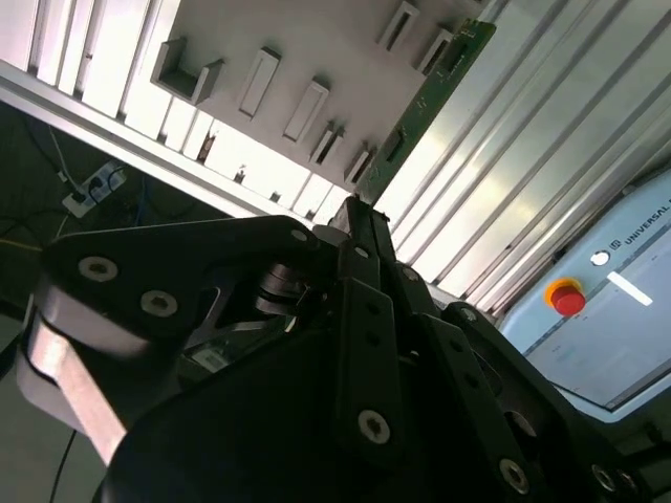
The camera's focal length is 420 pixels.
sensor-to-point at (x=475, y=232) distance: 42.9 cm
the point at (x=247, y=405) camera depth: 6.6 cm
lens-to-point at (x=198, y=205) distance: 133.1 cm
the point at (x=577, y=114) distance from lens: 36.5 cm
depth reading for the point at (x=101, y=381): 6.8 cm
camera-to-point at (x=16, y=55) distance: 35.5 cm
